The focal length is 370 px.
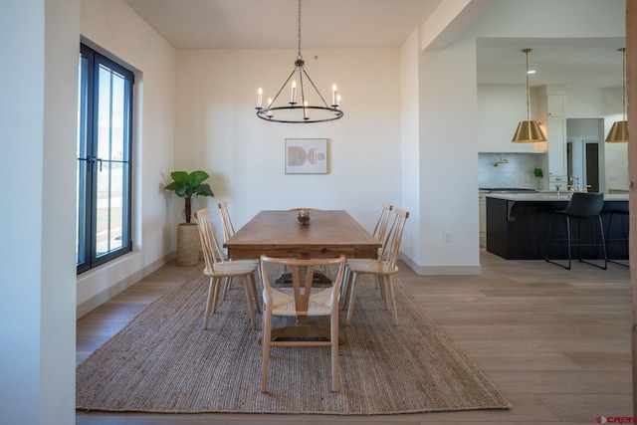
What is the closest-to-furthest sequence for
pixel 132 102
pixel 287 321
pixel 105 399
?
pixel 105 399 < pixel 287 321 < pixel 132 102

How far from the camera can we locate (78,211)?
3.24 m

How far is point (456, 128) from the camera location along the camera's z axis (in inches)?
175

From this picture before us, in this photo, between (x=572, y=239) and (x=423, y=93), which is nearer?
(x=423, y=93)

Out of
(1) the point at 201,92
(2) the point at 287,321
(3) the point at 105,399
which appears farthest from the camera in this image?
(1) the point at 201,92

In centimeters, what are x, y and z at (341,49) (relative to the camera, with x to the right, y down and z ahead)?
(33, -233, 529)

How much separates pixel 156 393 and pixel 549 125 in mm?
8370

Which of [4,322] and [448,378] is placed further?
[448,378]

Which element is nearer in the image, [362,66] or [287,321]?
[287,321]

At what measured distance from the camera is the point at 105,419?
1.74 meters

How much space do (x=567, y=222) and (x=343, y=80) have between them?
3.65 meters

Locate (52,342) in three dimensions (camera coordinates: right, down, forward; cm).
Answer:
(-89, 43, 123)

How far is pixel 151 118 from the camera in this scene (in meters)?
4.54

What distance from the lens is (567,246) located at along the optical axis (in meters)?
5.32

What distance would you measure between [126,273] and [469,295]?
3.55 meters

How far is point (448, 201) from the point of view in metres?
4.48

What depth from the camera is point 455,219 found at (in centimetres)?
450

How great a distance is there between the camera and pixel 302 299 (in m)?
2.08

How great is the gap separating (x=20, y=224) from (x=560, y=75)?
838 centimetres

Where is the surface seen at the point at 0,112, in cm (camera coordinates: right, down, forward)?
(-100, -31, 117)

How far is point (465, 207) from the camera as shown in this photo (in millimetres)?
4484

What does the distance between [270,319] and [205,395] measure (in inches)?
19.6

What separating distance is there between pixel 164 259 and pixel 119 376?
310 centimetres
